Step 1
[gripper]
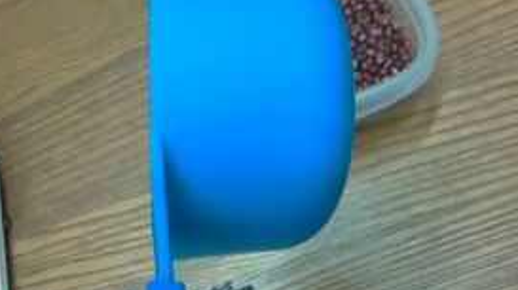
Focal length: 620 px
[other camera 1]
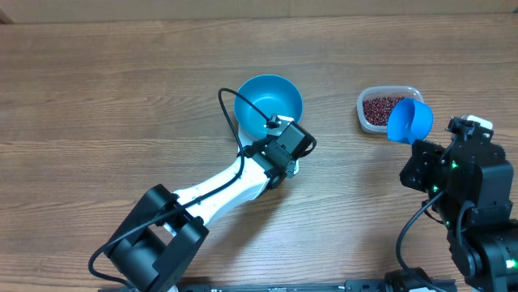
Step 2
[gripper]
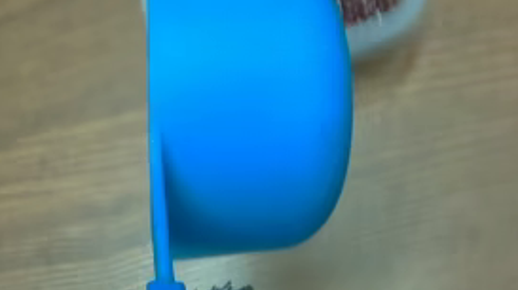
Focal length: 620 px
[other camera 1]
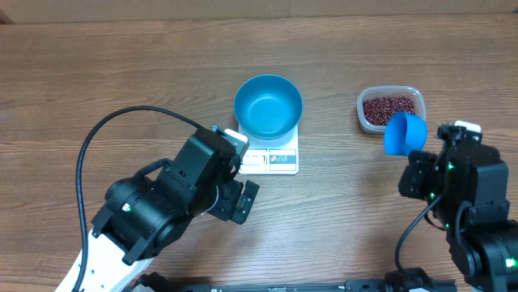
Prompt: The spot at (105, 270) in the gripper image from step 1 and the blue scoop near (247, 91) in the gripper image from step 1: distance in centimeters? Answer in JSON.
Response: {"estimate_cm": 32.5}

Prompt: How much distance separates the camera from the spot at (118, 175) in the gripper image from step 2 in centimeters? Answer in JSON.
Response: {"estimate_cm": 39.5}

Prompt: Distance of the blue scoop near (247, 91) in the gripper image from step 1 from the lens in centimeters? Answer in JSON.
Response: {"estimate_cm": 11.3}

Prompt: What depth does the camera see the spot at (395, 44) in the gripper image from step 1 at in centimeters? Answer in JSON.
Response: {"estimate_cm": 38.7}

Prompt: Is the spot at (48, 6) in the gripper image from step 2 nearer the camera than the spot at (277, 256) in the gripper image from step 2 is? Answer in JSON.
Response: {"estimate": false}

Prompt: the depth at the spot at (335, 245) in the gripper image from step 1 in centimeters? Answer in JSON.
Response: {"estimate_cm": 39.4}

